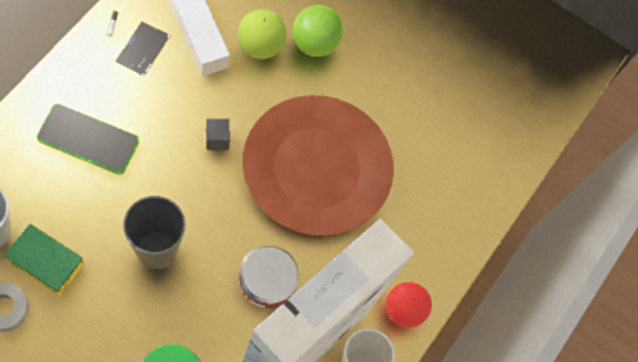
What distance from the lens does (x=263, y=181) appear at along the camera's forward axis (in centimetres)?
132.8

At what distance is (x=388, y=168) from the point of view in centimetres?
135.8

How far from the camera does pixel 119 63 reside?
138.2 centimetres

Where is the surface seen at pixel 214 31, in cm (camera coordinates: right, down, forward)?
(-16.2, -22.9, 138.4)

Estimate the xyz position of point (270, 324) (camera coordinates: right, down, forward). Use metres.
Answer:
(-0.052, 0.155, 0.955)

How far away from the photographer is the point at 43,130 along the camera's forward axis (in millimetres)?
1312

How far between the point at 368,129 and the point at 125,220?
413 millimetres

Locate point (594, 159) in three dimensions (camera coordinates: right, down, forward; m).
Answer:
(0.681, -0.050, 2.273)

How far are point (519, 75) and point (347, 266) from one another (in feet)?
2.04

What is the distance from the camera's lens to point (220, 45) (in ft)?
4.51

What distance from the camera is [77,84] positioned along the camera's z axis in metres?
1.36

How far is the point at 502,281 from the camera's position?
1979 mm

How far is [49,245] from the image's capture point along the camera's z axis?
48.28 inches

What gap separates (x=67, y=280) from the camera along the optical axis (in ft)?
4.00
